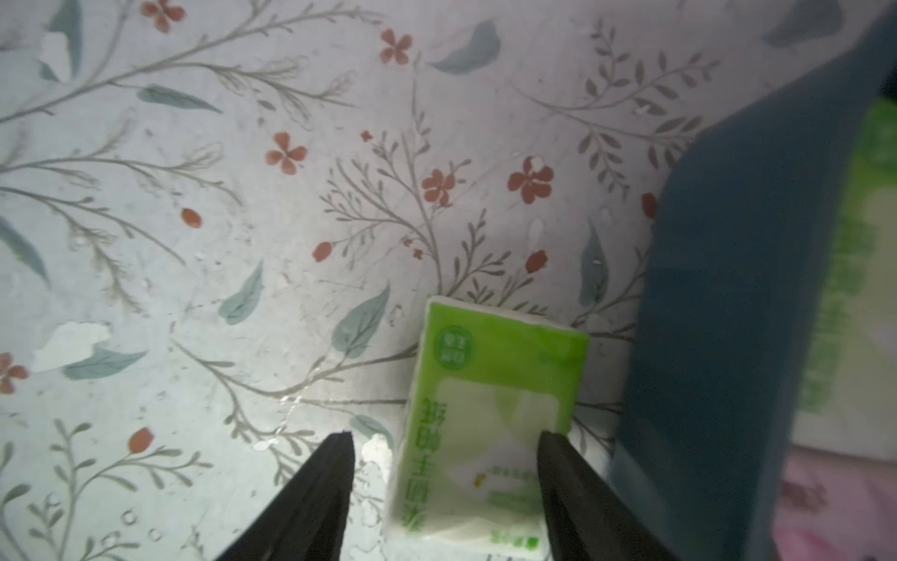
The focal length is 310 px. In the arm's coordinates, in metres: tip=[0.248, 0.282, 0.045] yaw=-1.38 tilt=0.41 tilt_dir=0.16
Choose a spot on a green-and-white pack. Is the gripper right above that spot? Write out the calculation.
Green-and-white pack: at (500, 361)
Going straight down, the gripper lands at: (446, 450)
Offset right in the picture: about 0.016 m
Offset up in the picture: about 0.026 m
Picture right, in the arm's axes = (cos(yaw), sin(yaw)) = (cos(-1.38), sin(-1.38)) = (0.190, -0.982)
Picture up, in the arm's axes = (-sin(yaw), cos(yaw)) = (0.982, 0.190)
Move = offset right * picture right + offset up * picture up = 0.016 * (0.190, -0.982) + 0.026 * (0.982, 0.190) = (0.029, -0.011) m
Goal = tip + move = (0.248, 0.282) + (0.029, -0.011) = (0.277, 0.271) m
Length of the move = sqrt(0.029^2 + (-0.011)^2) = 0.031 m
Lined up (within 0.02 m)? 0.031 >= 0.02, so no
